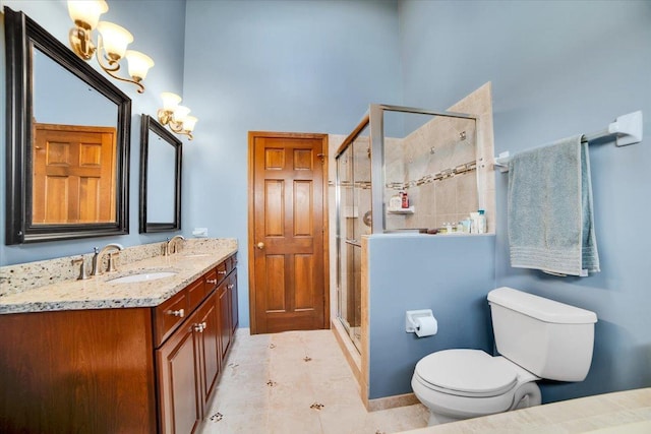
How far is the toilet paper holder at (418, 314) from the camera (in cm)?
147.9
